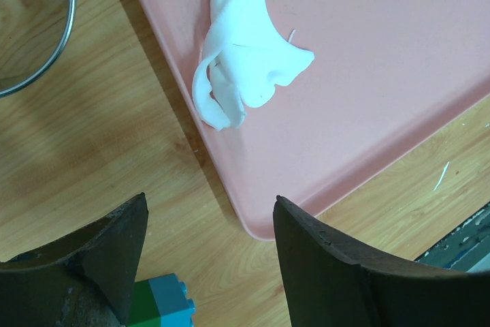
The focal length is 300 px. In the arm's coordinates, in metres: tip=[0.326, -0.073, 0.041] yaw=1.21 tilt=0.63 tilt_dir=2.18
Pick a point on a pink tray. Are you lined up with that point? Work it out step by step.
Pink tray: at (401, 71)
Spot straight below the gripper: (188, 175)
Gap right in the image ≈ 0.167 m
Gap up in the image ≈ 0.059 m
Image right, in the arm's axes = (cos(yaw), sin(yaw)) = (cos(1.21), sin(1.21)) = (0.353, 0.936)
Image up, in the arm's axes = (-sin(yaw), cos(yaw)) = (-0.936, 0.353)
Move = gap right * image right + gap up * image up = 0.167 * (0.353, 0.936) + 0.059 * (-0.936, 0.353) = (0.004, 0.177) m
Target = tip + move = (0.326, -0.073) + (0.004, 0.177) = (0.330, 0.104) m
Distance to move = sqrt(0.004^2 + 0.177^2) = 0.177 m
Lined up (within 0.02 m)? 0.177 >= 0.02, so no
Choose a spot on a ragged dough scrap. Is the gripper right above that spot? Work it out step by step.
Ragged dough scrap: at (252, 60)
Spot straight below the gripper: (188, 175)
Gap right in the image ≈ 0.033 m
Gap up in the image ≈ 0.066 m
Image right, in the arm's axes = (cos(yaw), sin(yaw)) = (cos(1.21), sin(1.21)) = (0.353, 0.936)
Image up, in the arm's axes = (-sin(yaw), cos(yaw)) = (-0.936, 0.353)
Move = gap right * image right + gap up * image up = 0.033 * (0.353, 0.936) + 0.066 * (-0.936, 0.353) = (-0.050, 0.054) m
Target = tip + move = (0.326, -0.073) + (-0.050, 0.054) = (0.276, -0.019) m
Distance to move = sqrt((-0.050)^2 + 0.054^2) = 0.074 m
Lined up (within 0.02 m)? 0.074 >= 0.02, so no
